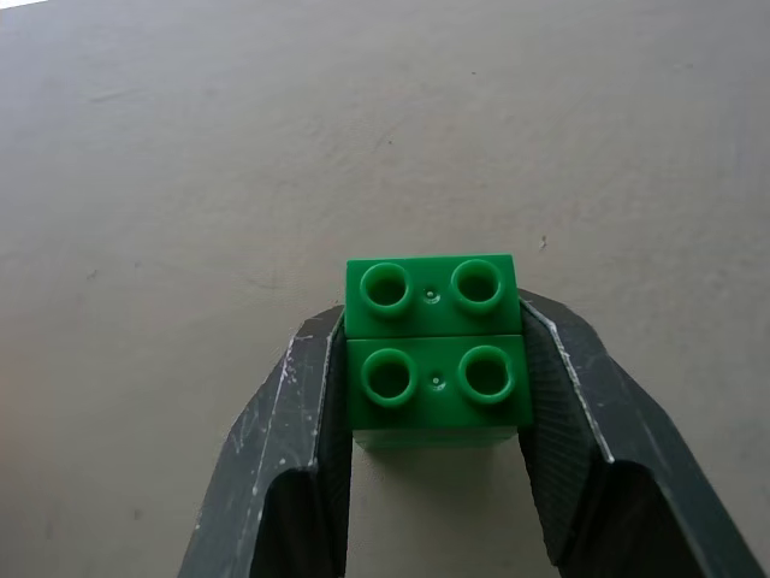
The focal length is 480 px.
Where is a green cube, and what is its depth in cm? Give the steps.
Location: (418, 295)
Edges: (346, 299), (516, 294)
Size in pixels = √((516 − 346)² + (299 − 294)²) = 170 px
Real size ≈ 3.2 cm
Depth = focal length × real size / size in pixels = 480 × 3.2 / 170 = 9.0 cm
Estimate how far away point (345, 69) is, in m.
0.169
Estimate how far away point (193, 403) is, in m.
0.116
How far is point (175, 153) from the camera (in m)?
0.158
